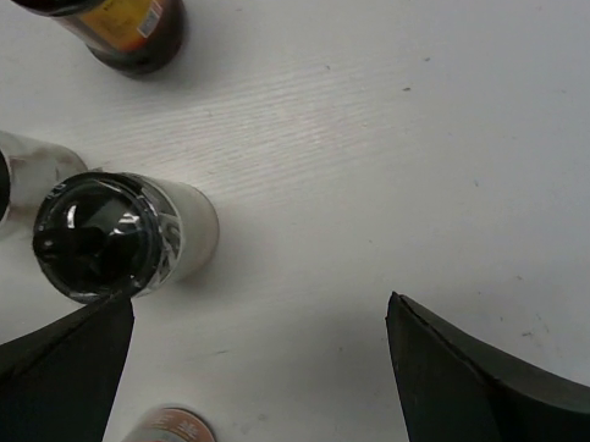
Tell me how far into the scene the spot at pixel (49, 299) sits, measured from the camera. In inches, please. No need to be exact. It's about 13 inches away.
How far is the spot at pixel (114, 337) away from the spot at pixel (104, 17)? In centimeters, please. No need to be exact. Looks like 17 centimeters.
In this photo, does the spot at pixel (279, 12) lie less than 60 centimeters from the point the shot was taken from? Yep
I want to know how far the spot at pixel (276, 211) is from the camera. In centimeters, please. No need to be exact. Roughly 32 centimeters.
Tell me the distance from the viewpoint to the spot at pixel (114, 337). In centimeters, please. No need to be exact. The camera is 13 centimeters from the spot at pixel (114, 337).
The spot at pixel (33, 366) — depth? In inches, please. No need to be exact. Around 3 inches.
